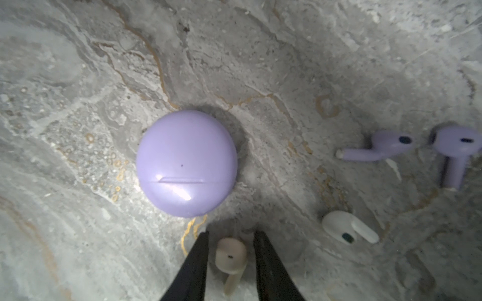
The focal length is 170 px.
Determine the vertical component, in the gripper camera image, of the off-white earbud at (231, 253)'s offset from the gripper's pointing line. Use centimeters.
Down by 0.2 cm
